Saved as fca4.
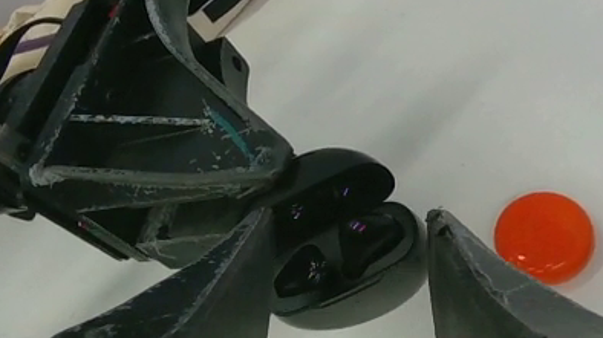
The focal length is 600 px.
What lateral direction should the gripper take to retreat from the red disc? left
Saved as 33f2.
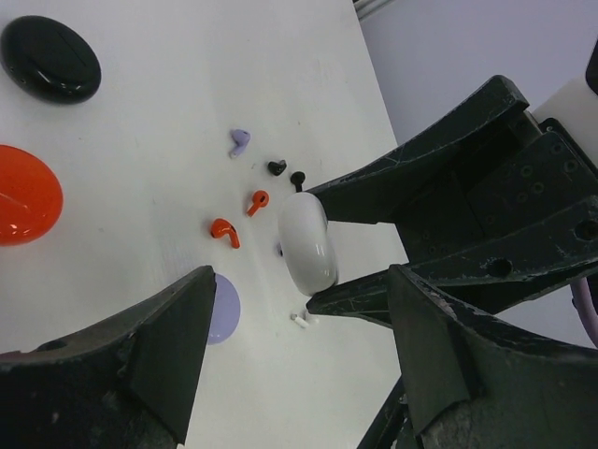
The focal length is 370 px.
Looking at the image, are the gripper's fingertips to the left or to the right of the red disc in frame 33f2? right
